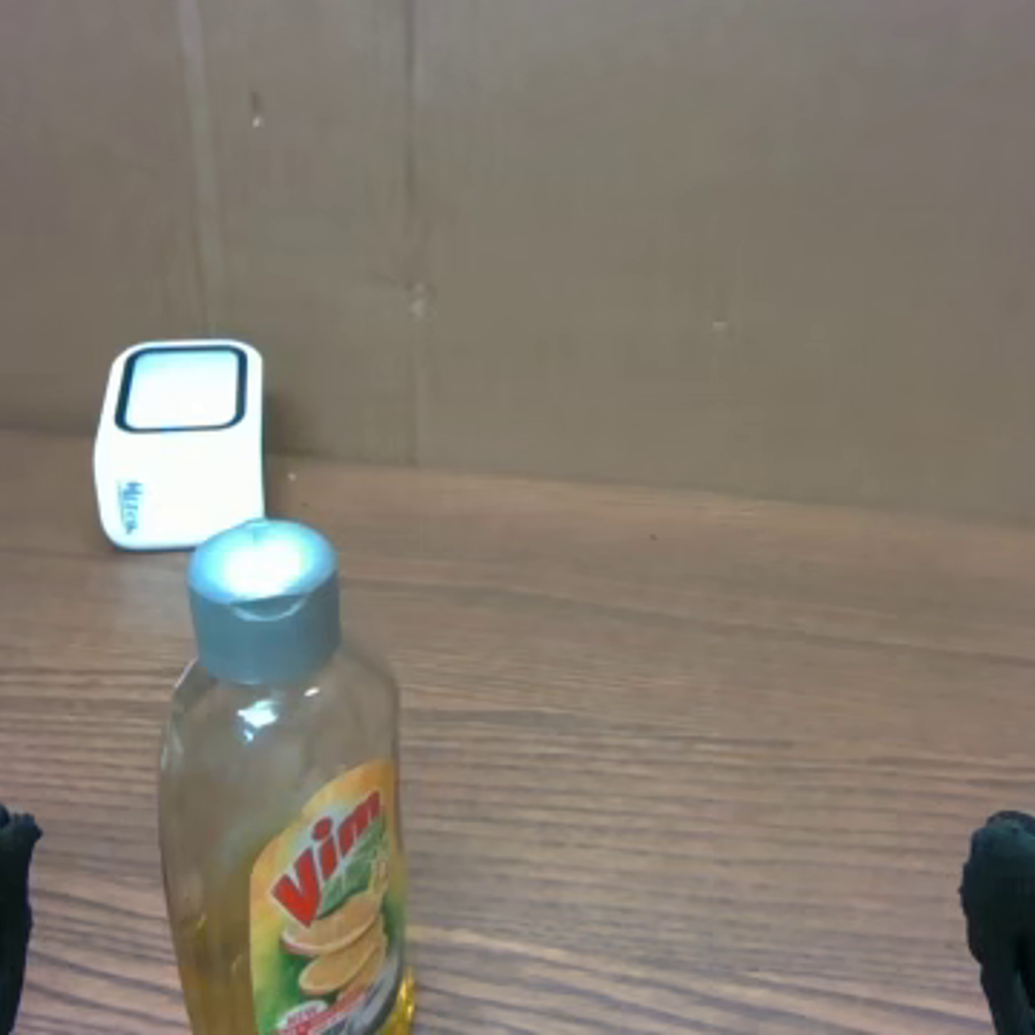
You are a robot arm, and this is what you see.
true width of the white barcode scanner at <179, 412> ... 8.8 cm
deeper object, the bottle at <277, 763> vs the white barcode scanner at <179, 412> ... the white barcode scanner
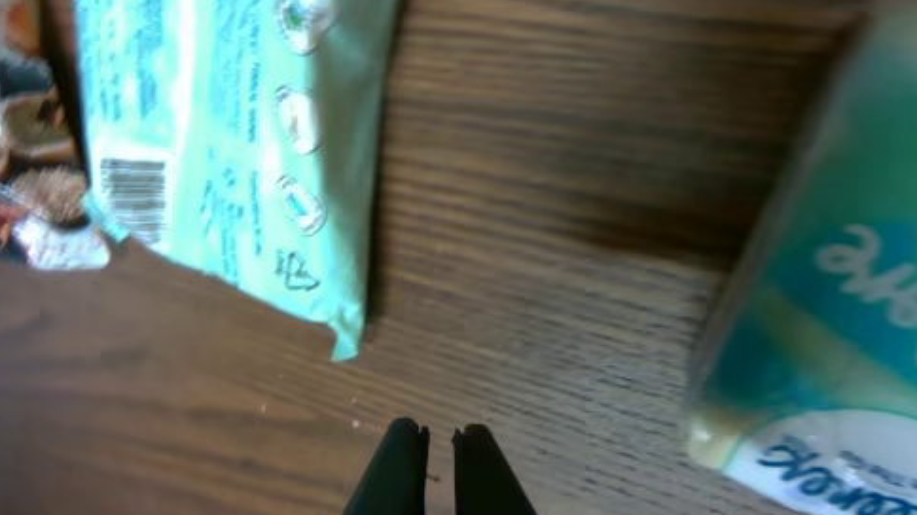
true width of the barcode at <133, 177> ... 1.3 cm
